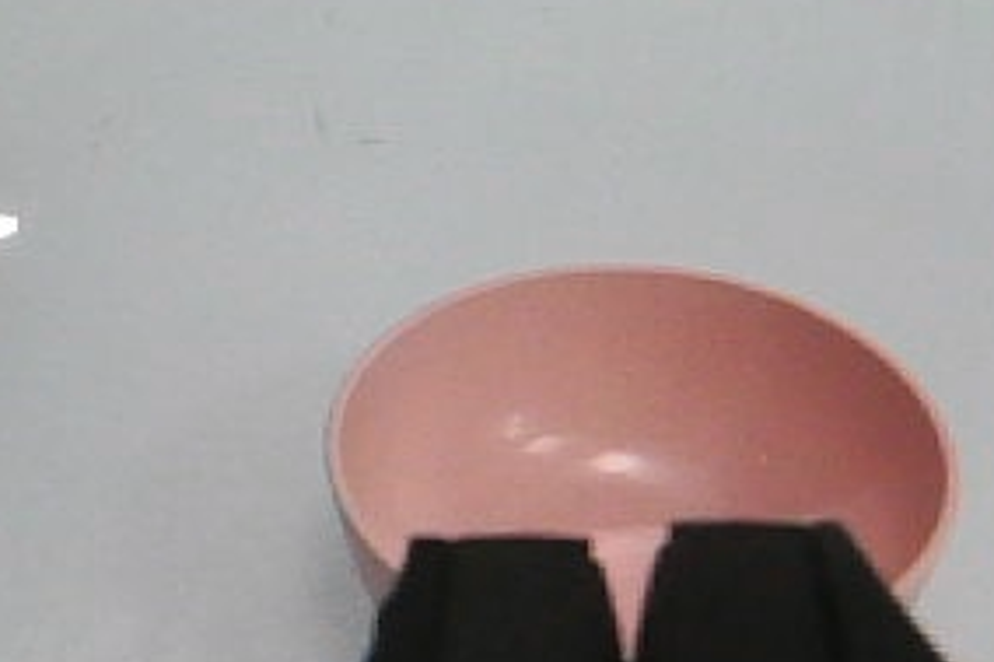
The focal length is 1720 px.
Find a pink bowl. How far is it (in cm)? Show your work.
Position in the image: (603, 404)
Edge pixels: (339, 500), (922, 398)
Apparent size = sqrt((922 - 339)^2 + (500 - 398)^2) = 592 px
Real size: about 13.1 cm
Depth = focal length * real size / apparent size = 1720 * 13.1 / 592 = 38.1 cm
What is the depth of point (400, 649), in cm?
10.1
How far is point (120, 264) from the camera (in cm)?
52.0
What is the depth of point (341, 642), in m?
0.390
